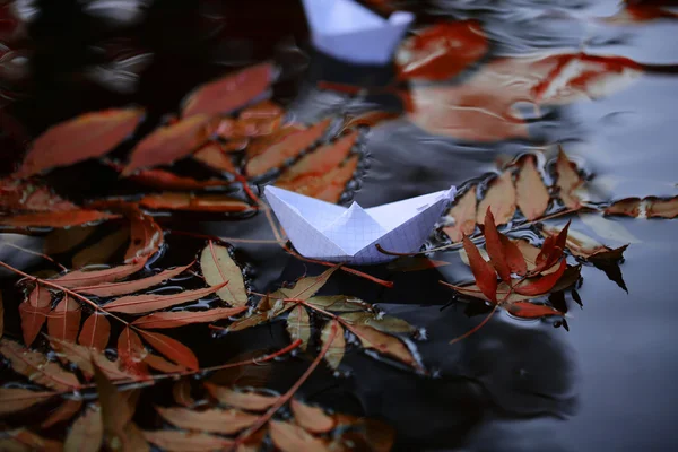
[request] What distance separates the brown leaf at (80, 139) from the camera? Report lengths in cm. No need to be exact. Spell it out.
[reply] Sixty-six centimetres
[request] The paper boat at (357, 226) is it farther from camera than point (588, 131)?
[reply] No
[request] Please report the distance between the lens and point (544, 354). Report lengths in cm. No need to be exact. Spell it out.
[reply] Forty-nine centimetres
[request] From the camera, how far is point (114, 240)? Report lengths in cm. No need to be exact. Spell it out.
[reply] Fifty-six centimetres
[request] Looking at this photo, what's the depth of point (561, 337)? Report lengths in cm. No need to be exact. Spell it out.
[reply] Fifty centimetres
[request] Say how far the paper boat at (357, 226) is from point (544, 354). Report lengths in cm. No need to be exact. Spell it out.
[reply] Twelve centimetres
